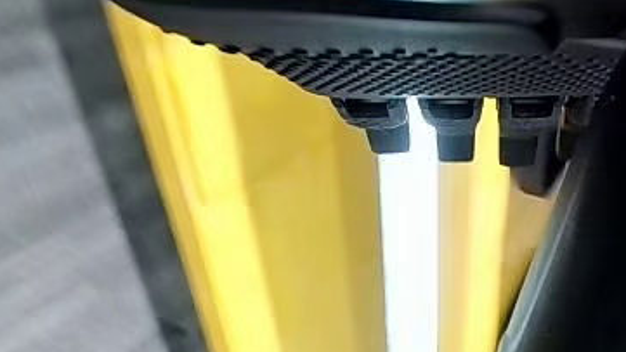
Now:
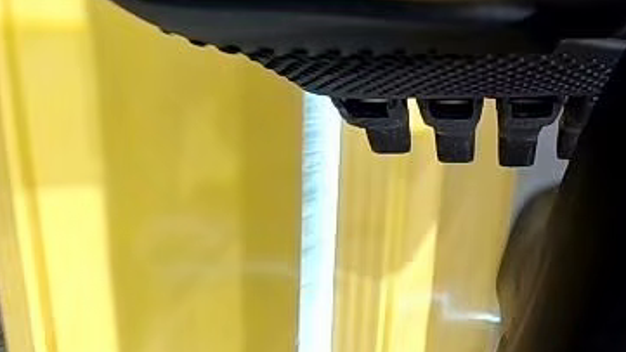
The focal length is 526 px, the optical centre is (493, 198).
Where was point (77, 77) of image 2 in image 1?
out of view
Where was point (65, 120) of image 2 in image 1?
out of view
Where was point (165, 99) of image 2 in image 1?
out of view
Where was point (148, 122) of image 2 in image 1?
out of view
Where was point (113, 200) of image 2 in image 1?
out of view
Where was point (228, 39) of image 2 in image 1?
on the gripper
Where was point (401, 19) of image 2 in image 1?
on the gripper
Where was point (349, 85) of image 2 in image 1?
on the gripper
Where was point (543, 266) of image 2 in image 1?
on the gripper
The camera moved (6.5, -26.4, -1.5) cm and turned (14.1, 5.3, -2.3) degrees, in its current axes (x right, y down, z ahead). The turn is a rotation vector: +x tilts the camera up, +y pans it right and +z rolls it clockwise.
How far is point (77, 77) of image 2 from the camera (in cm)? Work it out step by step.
Same point in image 1: out of view, so can't triangulate
Depth ≈ 53.2 cm
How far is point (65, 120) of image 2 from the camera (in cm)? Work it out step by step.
Same point in image 1: out of view, so can't triangulate
Depth ≈ 53.0 cm
